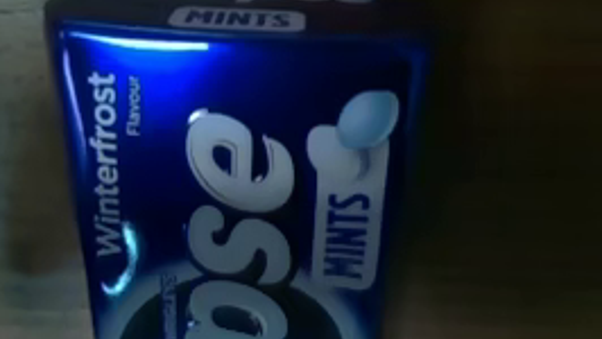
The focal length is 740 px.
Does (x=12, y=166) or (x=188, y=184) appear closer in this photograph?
(x=188, y=184)

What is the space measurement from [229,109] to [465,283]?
0.173 ft

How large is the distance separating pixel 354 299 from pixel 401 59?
0.092 feet

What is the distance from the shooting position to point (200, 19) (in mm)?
72

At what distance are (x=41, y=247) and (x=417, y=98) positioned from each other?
0.202ft

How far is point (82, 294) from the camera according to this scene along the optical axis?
11.1 cm

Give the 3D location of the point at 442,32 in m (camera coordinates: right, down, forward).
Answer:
(0.018, -0.017, 0.091)

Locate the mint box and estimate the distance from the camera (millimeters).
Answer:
(238, 267), 81 millimeters

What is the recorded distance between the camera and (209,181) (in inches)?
3.00

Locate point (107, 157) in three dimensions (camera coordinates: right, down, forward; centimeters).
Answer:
(-2.0, -0.1, 7.6)

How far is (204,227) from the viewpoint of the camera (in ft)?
0.26

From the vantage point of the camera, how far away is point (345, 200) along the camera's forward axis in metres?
0.08

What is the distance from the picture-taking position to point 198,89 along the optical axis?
72 mm

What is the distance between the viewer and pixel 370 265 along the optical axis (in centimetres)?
8.1

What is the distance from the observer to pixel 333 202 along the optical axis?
0.252ft

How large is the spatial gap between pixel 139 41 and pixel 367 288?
0.04m

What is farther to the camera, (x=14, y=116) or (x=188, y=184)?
(x=14, y=116)
